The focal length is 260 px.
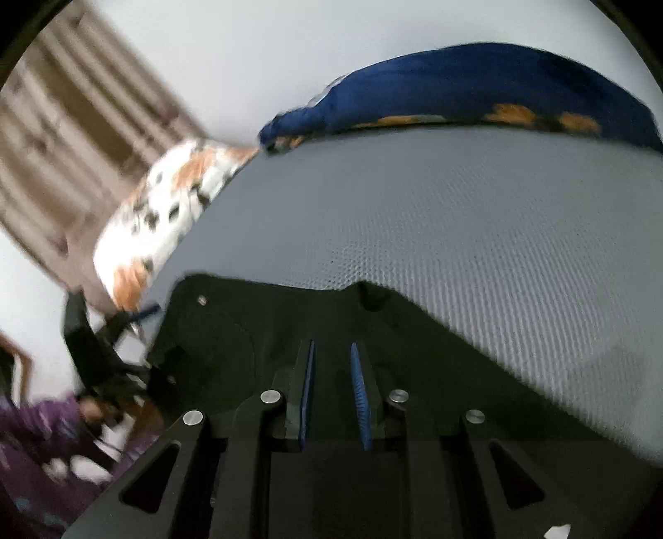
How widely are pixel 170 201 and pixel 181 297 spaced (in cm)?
48.3

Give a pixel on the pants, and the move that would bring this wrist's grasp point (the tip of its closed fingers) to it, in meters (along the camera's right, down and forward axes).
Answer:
(249, 332), offset (-0.078, 0.012, 0.109)

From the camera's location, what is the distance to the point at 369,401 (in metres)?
0.077

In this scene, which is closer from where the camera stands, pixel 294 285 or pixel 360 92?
pixel 294 285

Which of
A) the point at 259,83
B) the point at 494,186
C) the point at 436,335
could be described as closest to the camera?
the point at 436,335

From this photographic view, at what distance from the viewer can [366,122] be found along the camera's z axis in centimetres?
36.3

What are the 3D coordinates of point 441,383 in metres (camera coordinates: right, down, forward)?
(0.068, 0.061, 0.135)

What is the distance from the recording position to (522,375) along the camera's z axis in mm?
113

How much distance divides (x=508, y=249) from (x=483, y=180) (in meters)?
0.089

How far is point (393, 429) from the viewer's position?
68mm

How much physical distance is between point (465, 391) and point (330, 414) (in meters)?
0.088

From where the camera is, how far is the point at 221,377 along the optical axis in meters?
0.223

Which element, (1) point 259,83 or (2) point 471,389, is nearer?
(2) point 471,389

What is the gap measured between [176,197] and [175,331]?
0.523 metres

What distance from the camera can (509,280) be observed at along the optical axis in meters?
0.149

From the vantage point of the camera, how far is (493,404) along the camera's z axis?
0.111 m

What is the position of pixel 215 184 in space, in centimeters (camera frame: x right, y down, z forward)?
(-32.2, -27.8, 64.2)

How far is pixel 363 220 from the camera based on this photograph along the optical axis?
0.865 ft
